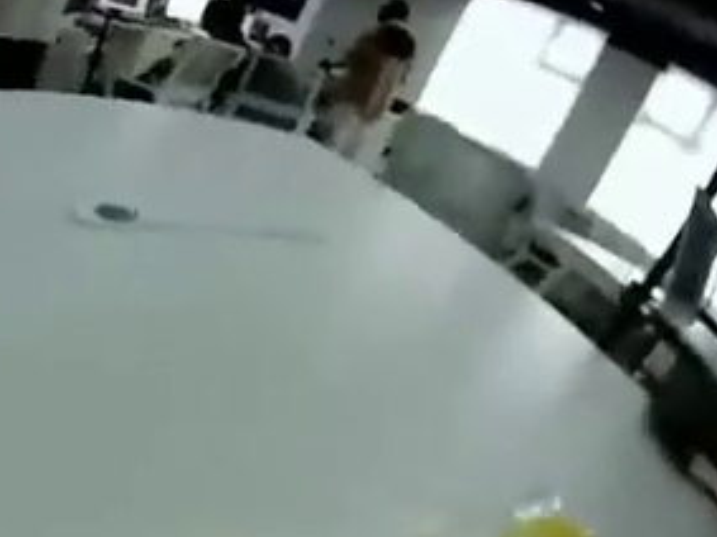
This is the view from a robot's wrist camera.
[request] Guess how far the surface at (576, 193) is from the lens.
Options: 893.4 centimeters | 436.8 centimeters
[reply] 436.8 centimeters
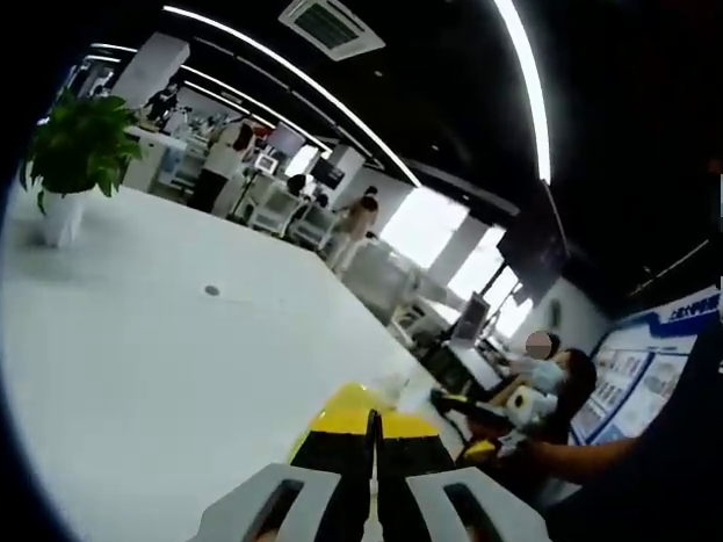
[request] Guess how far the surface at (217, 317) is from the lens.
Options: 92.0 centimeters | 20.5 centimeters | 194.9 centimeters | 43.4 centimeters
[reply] 43.4 centimeters
